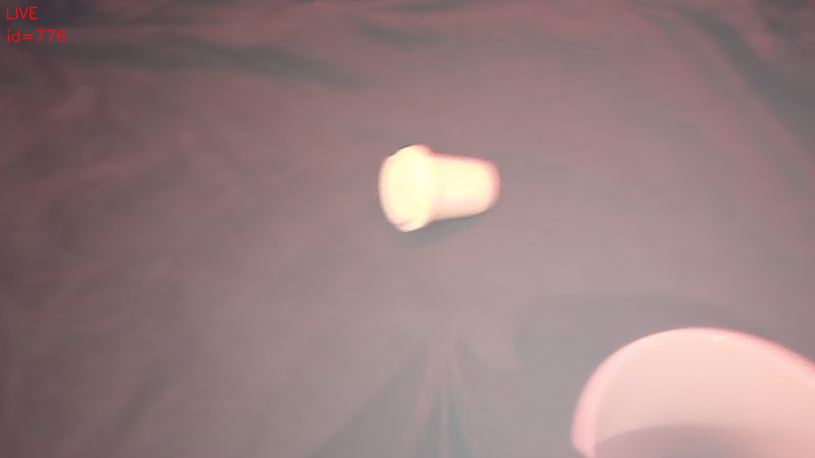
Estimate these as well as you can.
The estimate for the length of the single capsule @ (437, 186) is 2 inches.
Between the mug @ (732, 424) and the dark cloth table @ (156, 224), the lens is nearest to the mug.
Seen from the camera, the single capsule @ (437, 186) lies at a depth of 11 inches.
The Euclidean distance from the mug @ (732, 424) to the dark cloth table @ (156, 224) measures 9 inches.
